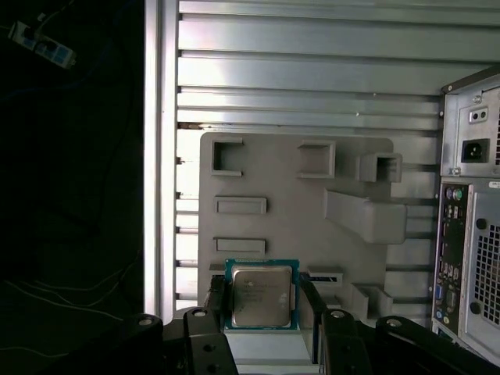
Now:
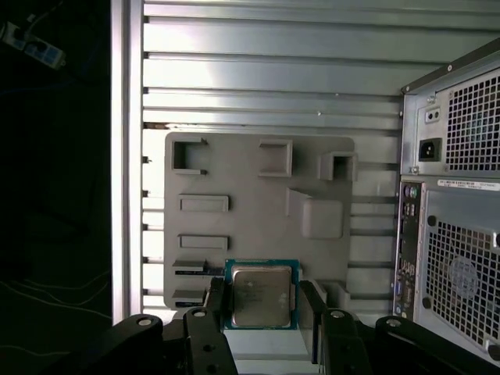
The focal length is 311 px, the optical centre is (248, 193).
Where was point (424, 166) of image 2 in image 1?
[468, 168]
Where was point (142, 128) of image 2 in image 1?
[176, 128]
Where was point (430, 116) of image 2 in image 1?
[475, 116]
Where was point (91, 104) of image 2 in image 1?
[100, 104]
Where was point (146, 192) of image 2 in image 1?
[179, 194]
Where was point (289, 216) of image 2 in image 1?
[327, 218]
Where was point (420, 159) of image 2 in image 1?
[463, 160]
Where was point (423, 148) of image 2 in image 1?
[467, 148]
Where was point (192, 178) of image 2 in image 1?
[228, 179]
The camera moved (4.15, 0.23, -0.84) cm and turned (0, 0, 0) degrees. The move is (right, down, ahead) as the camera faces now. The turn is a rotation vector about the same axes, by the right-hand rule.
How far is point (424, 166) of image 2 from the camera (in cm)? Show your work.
In image 1: (468, 168)
Lens distortion: small
Without the rotation = (468, 168) rotated by (0, 0, 0) degrees = (468, 168)
Shift in x = 468 - 424 = 44 px
Pixels from centre = 468 - 248 = 220 px
Depth = (focal length * move right - pixels from centre * move ahead) / shift = (311 * 4.15 - 220 * (-0.84)) / 44 = (1290.65 - (-184.8)) / 44 = 1475.45 / 44 = 33.5 cm
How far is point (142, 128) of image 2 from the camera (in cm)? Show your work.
In image 1: (176, 128)
Lens distortion: small
Without the rotation = (176, 128) rotated by (0, 0, 0) degrees = (176, 128)
Shift in x = 176 - 142 = 34 px
Pixels from centre = 176 - 248 = -72 px
Depth = (focal length * move right - pixels from centre * move ahead) / shift = (311 * 4.15 - (-72) * (-0.84)) / 34 = (1290.65 - 60.48) / 34 = 1230.17 / 34 = 36.2 cm
